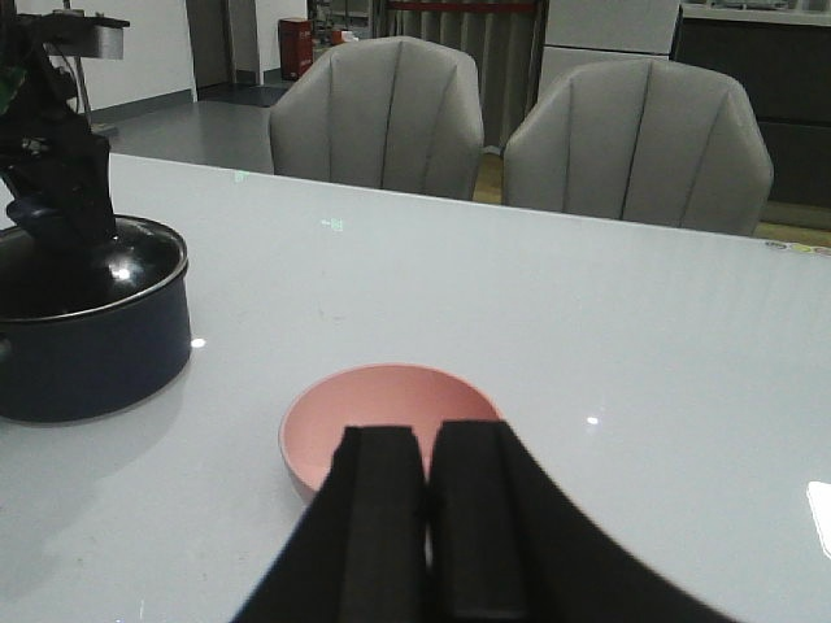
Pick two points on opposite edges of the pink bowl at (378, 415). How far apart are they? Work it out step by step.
Actual size ~ 13.8 cm
Edge pixels: (281, 446), (487, 397)
Size in pixels = sqrt((487 - 281)**2 + (446 - 397)**2) = 212 px
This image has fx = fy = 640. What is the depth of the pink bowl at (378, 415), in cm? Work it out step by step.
Depth = focal length * actual size / size in pixels = 640 * 13.8 / 212 = 41.7 cm
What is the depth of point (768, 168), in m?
1.10
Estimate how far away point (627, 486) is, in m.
0.43
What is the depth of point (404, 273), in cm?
72.2
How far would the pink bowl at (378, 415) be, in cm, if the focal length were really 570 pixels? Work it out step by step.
Depth = focal length * actual size / size in pixels = 570 * 13.8 / 212 = 37.1 cm
